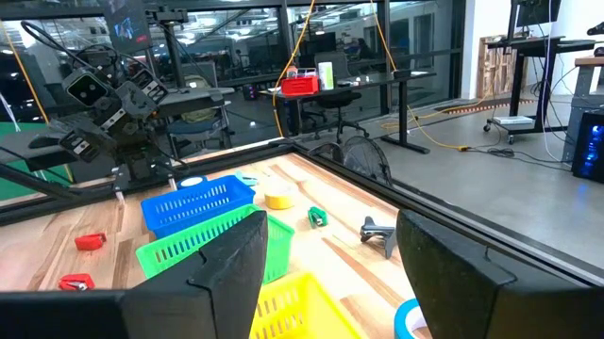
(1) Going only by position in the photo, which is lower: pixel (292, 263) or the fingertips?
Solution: Pixel (292, 263)
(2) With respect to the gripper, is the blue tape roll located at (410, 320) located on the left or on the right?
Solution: right
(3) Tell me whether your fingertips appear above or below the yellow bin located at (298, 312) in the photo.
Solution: Above
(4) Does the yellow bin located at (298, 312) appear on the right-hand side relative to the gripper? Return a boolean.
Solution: False
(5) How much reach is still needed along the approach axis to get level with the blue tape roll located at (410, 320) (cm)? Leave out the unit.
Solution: 10.8
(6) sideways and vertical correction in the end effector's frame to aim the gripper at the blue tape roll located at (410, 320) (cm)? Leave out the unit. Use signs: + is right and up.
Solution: [8.1, -16.2]
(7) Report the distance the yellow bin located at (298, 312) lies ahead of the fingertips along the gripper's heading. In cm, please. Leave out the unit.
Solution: 12.1
